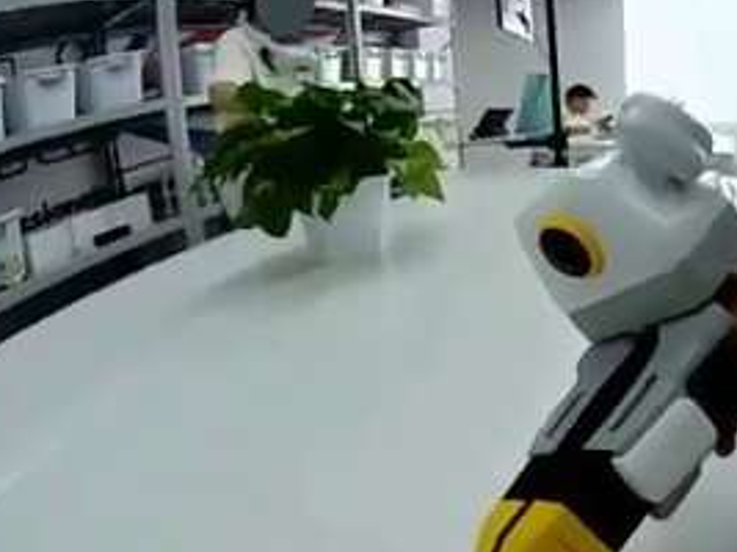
### Is the spot at pixel 672,125 more distant from the camera than 0.42 m?
A) No B) Yes
A

### depth of the spot at pixel 672,70
A) 4.8 m B) 2.5 m C) 1.4 m D) 8.9 m
A

### What is the depth value of the spot at pixel 45,266?
A) 3.8 m B) 2.2 m
B

### Please report the distance between the lens and the spot at pixel 128,219.
A) 1.8 m B) 2.5 m
B

### Estimate depth: the spot at pixel 592,183.
A) 0.1 m B) 0.2 m
B

### which one closer to camera, the spot at pixel 685,398 or the spot at pixel 164,189?
A) the spot at pixel 685,398 B) the spot at pixel 164,189
A

### Straight-line distance, the spot at pixel 164,189 to the spot at pixel 685,398?
A) 4.3 m B) 2.9 m C) 6.2 m
B

